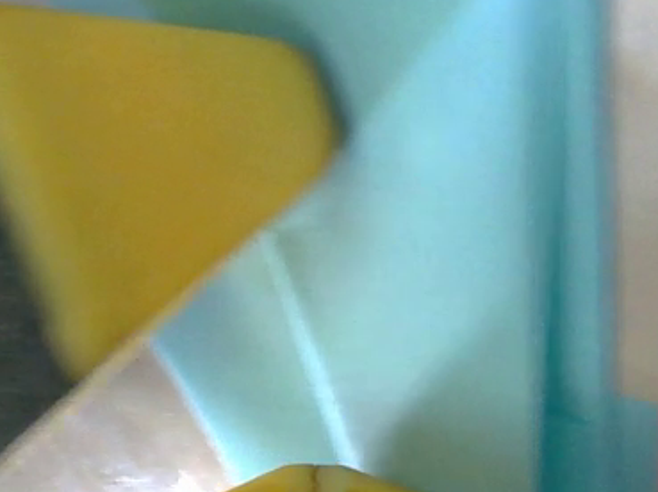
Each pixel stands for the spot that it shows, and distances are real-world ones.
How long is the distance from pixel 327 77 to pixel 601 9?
33 millimetres

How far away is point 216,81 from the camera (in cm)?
7.1

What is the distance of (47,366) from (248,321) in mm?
50

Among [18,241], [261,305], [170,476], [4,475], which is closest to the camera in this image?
[18,241]

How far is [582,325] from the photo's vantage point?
0.07 m

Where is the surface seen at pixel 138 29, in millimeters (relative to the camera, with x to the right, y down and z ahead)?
(-18, -21, 66)

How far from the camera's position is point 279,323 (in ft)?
0.34

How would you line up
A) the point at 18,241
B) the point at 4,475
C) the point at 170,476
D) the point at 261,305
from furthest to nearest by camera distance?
the point at 4,475
the point at 170,476
the point at 261,305
the point at 18,241

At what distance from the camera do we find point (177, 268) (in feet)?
0.21

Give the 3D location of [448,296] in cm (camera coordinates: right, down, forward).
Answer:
(1.4, 0.6, 8.1)

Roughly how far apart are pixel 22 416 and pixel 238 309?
2.00 inches

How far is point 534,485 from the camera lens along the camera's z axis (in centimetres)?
8.0

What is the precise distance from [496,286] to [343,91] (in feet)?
0.09

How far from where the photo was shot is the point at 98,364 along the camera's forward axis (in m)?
0.06

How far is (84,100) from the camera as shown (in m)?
0.06

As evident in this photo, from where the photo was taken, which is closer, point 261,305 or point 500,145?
point 500,145

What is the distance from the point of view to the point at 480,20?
2.70 inches

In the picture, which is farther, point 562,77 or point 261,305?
point 261,305

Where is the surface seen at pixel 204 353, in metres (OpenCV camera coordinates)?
(-0.021, 0.018, 0.119)

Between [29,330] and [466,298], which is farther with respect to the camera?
[466,298]

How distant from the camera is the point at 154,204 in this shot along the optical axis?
0.210 ft
